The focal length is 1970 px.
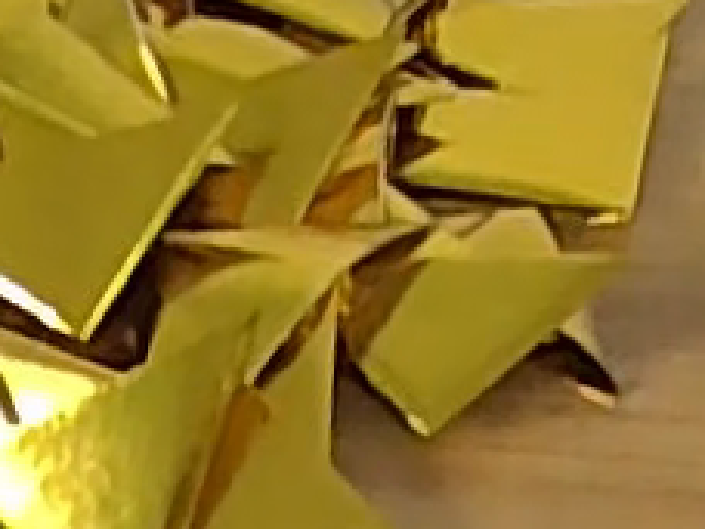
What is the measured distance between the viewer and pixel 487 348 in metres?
0.521

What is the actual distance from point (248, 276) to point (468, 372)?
6.3cm

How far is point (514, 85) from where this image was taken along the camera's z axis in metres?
0.624

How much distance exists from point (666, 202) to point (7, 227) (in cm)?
19.9

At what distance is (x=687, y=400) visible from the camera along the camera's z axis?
0.533 meters

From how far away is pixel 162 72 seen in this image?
0.565 metres

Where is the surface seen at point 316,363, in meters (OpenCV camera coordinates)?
(-0.009, 0.026, 0.515)

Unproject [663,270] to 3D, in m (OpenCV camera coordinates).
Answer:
(0.089, 0.002, 0.562)

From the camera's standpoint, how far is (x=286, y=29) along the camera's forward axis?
598 mm

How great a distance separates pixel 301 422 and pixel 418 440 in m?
0.032

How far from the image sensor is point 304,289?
52.3cm

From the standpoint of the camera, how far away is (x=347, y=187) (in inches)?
22.00

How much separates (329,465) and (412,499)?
23 mm

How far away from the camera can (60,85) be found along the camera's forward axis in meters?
0.537

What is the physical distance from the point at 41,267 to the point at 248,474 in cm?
7.6

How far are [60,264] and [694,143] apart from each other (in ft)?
0.685

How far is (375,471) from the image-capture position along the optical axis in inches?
20.23

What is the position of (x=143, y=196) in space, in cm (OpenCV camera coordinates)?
(-5.4, -1.8, 51.8)
